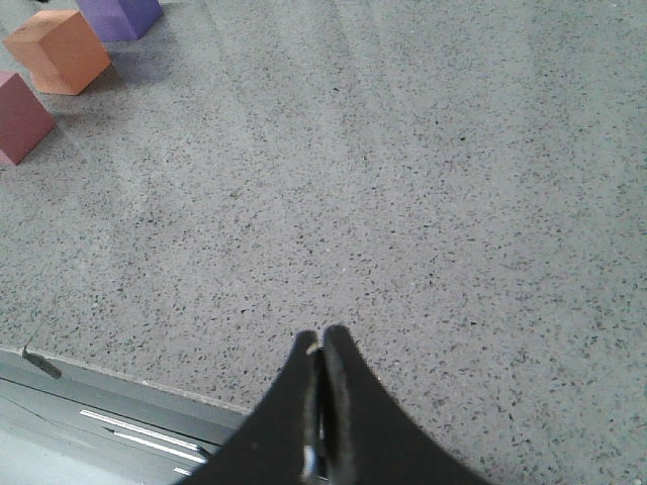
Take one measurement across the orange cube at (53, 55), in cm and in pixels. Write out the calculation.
True span ≈ 7.6 cm
Opposite edges: (31, 72), (91, 28)
Apparent span = √((91 - 31)² + (72 - 28)²) = 74 px
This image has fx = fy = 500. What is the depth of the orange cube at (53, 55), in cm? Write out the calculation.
Distance = focal length · true span / apparent span = 500 · 7.6 / 74 = 51.4 cm
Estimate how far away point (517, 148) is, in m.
0.33
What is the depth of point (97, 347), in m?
0.30
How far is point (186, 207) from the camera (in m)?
0.37
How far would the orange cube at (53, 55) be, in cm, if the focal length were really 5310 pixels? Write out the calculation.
Distance = focal length · true span / apparent span = 5310 · 7.6 / 74 = 545.4 cm
